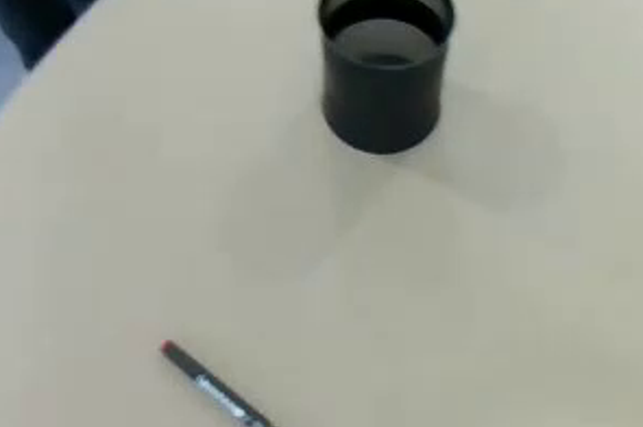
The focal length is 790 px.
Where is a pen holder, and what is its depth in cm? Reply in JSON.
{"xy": [386, 16], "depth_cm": 49.0}
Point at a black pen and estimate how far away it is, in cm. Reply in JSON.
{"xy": [197, 373], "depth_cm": 47.3}
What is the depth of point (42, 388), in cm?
47.9
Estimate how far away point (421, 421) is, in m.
0.47
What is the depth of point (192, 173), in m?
0.53
